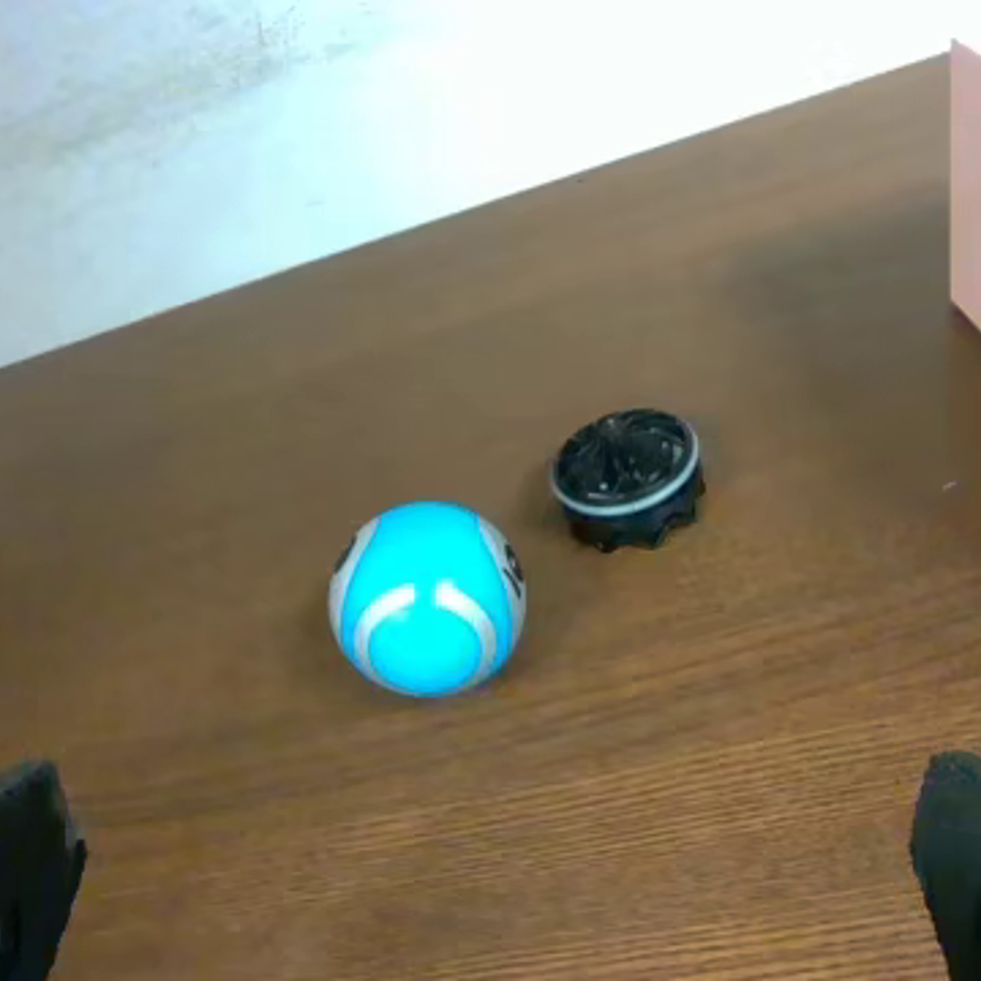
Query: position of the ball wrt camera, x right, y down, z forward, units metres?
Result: -0.021, 0.030, 0.250
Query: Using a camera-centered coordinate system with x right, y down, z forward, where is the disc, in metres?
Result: 0.042, -0.006, 0.304
